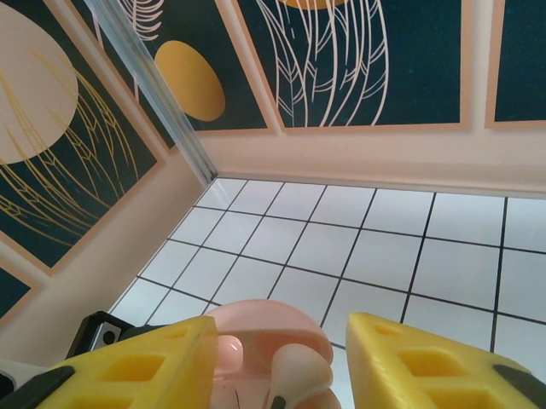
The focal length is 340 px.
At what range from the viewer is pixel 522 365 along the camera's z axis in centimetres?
35.6

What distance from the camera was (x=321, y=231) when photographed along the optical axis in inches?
23.37

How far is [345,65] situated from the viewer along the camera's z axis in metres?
0.52

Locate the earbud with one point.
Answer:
(299,371)

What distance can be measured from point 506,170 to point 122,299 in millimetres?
704

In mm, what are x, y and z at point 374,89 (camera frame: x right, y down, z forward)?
(159, -184, 521)

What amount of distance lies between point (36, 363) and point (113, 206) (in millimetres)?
313

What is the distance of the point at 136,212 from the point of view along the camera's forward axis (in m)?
0.74

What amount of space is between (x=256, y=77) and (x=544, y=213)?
1.640ft

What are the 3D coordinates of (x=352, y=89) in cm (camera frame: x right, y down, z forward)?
(12.8, -19.0, 53.9)

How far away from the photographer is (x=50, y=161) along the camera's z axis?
596 mm

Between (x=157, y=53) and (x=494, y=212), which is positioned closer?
(x=494, y=212)

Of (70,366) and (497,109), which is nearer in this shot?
(70,366)

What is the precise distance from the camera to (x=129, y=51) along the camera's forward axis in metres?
0.68

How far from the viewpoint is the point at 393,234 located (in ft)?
1.75

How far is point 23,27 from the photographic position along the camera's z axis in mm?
545

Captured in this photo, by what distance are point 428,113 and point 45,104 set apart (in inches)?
25.07

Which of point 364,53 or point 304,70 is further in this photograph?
point 304,70
